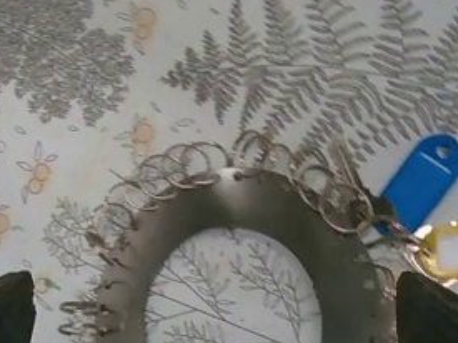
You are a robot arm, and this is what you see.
> Which way does the yellow key at pixel (457, 252) travel if it's shoved inward, toward the photo's middle, left or right?
[1] left [2] right
[1] left
> In top-left-origin pixel coordinates, would checking whether the y of the yellow key at pixel (457, 252) exceeds the y of the blue tag at pixel (427, 173) return true?
[1] yes [2] no
[1] yes
> In a left-to-right mirrored copy of this picture, which half holds the blue tag at pixel (427, 173): left or right?
[1] right [2] left
[2] left
